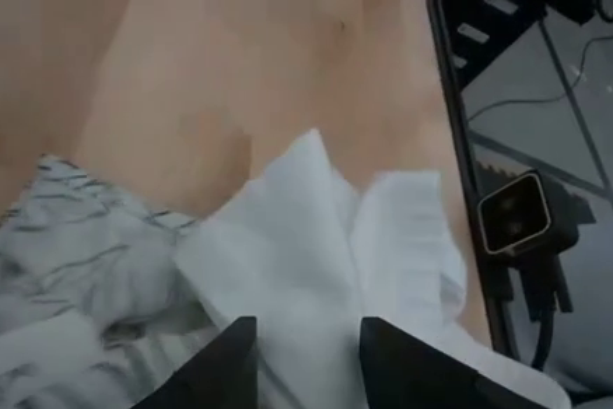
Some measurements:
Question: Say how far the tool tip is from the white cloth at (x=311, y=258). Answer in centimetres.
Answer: Roughly 2.3 cm

